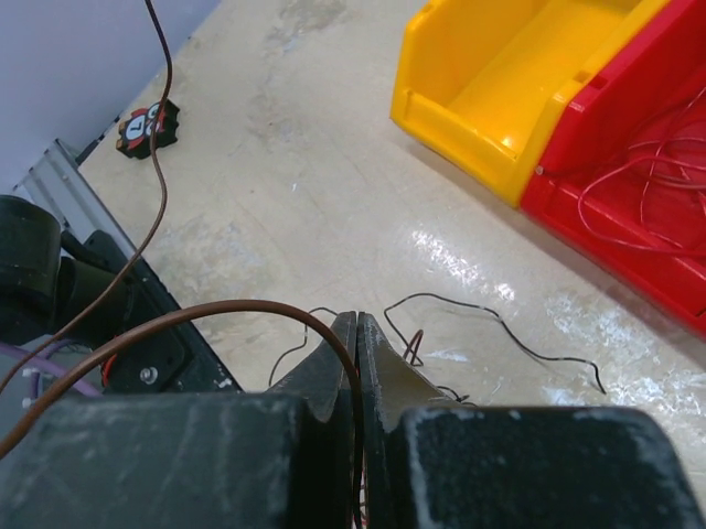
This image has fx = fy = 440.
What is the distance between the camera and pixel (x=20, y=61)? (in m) roughly 0.474 meters
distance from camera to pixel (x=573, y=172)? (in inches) roughly 9.5 inches
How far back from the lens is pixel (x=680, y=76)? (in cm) roughly 25.6 centimeters
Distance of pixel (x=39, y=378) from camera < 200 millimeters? no
